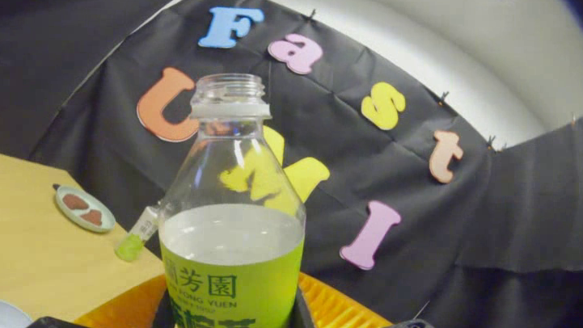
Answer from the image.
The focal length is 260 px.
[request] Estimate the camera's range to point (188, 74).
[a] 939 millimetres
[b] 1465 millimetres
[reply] a
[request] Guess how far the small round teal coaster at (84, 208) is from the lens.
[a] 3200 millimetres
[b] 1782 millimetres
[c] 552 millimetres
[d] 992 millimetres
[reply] c
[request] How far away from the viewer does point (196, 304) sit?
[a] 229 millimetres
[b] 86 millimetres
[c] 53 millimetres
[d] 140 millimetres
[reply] b
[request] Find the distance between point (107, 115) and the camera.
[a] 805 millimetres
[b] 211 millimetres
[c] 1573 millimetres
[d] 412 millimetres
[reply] a
